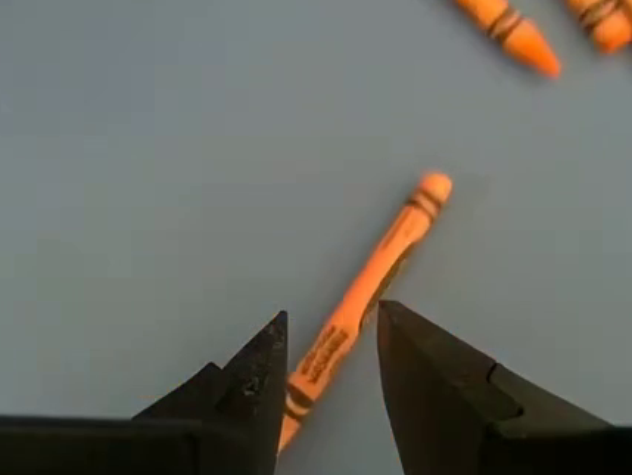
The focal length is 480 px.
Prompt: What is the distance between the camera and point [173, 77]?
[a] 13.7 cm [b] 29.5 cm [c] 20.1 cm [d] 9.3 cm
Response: a

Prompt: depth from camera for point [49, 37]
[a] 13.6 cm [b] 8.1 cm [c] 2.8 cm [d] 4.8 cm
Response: a

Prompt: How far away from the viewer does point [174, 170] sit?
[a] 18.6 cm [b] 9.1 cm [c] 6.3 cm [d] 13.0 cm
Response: d

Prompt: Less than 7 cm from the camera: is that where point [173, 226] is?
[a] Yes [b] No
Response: b

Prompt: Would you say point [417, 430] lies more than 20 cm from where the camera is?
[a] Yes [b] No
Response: b

